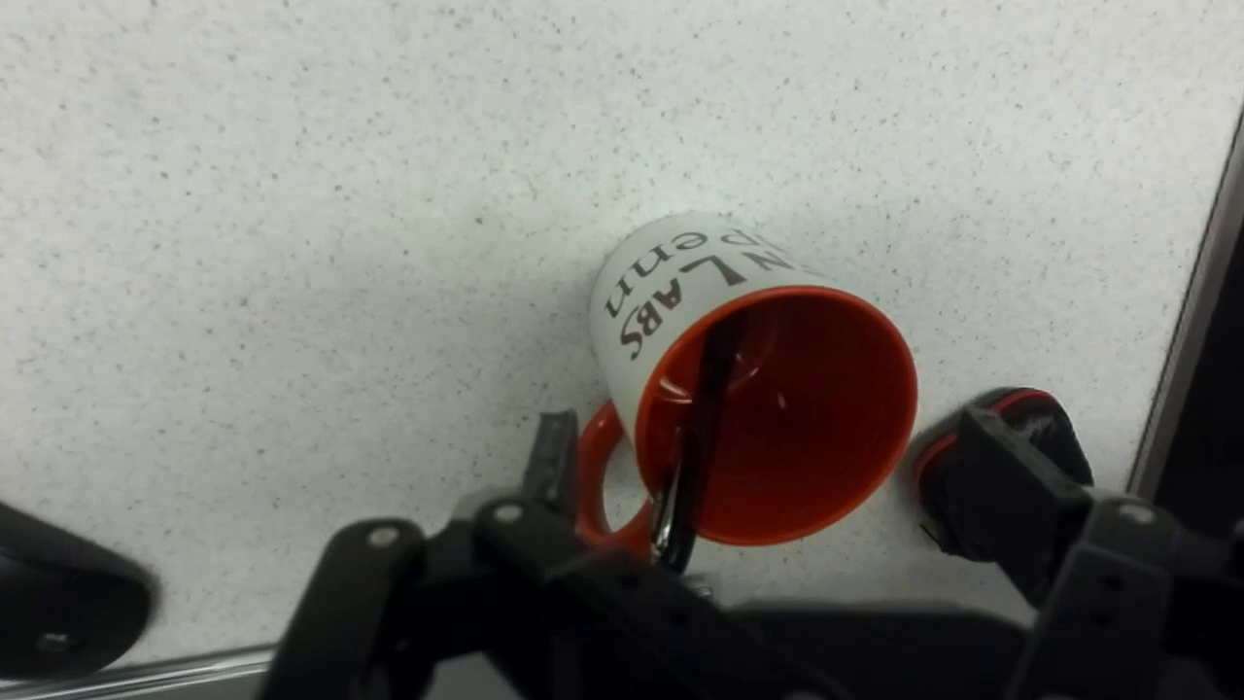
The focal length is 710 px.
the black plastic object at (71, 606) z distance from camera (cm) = 26.8
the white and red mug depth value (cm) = 25.3
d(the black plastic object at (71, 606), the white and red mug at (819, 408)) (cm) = 28.7
